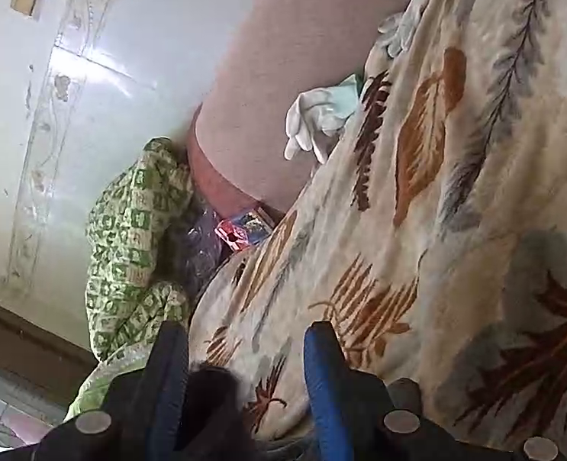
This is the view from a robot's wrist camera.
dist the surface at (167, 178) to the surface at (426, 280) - 28.8 inches
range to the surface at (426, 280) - 10.1 inches
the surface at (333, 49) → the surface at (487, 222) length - 19.0 inches
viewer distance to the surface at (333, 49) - 25.4 inches
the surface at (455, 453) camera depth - 2.9 inches
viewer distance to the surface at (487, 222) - 9.4 inches
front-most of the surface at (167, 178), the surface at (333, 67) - the surface at (333, 67)
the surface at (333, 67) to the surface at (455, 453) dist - 25.5 inches
